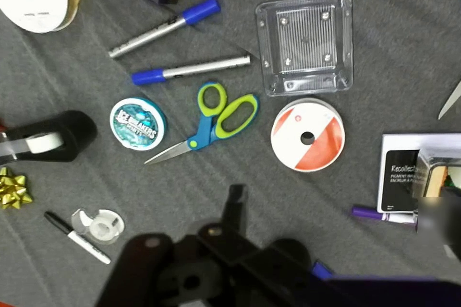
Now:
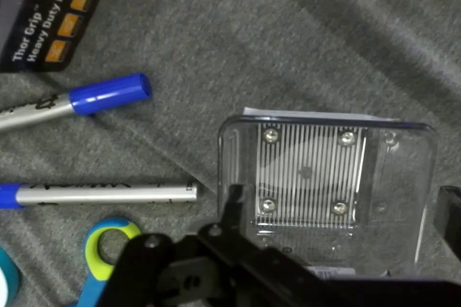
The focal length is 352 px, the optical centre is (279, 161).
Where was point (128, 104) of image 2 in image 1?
[209, 15]
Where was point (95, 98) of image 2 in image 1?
[194, 14]
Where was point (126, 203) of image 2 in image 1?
[215, 70]
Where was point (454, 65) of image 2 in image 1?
out of view
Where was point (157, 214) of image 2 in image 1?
[231, 77]
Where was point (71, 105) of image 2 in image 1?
[184, 20]
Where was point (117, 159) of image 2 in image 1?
[207, 48]
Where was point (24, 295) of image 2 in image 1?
[169, 133]
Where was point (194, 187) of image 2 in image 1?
[248, 56]
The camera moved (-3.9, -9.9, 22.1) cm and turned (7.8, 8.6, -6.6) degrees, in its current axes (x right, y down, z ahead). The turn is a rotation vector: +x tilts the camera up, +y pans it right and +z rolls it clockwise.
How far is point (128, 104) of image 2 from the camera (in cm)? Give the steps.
Same point in image 1: (209, 15)
Lens distortion: small
With the camera's turn undone = (209, 15) rotated by (-7.8, -8.6, 6.6) degrees = (172, 54)
Disparity in y = 54 − 104 = -50 px
Pixels from centre = 54 − 161 = -107 px
Depth = (focal length × move down − pixels from centre × move ahead) ÷ disparity = (352 × (-9.9) − (-107) × 22.1) ÷ (-50) = (-3484.8 − (-2364.7)) ÷ (-50) = -1120.1 ÷ (-50) = 22.4 cm
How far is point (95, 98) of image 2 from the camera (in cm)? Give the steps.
Same point in image 1: (194, 14)
Lens distortion: small
With the camera's turn undone = (194, 14) rotated by (-7.8, -8.6, 6.6) degrees = (156, 51)
Disparity in x = 156 − 95 = 61 px
Pixels from centre = 156 − 279 = -123 px
Depth = (focal length × move right − pixels from centre × move ahead) ÷ disparity = (352 × (-3.9) − (-123) × 22.1) ÷ 61 = (-1372.8 − (-2718.3)) ÷ 61 = 1345.5 ÷ 61 = 22.1 cm
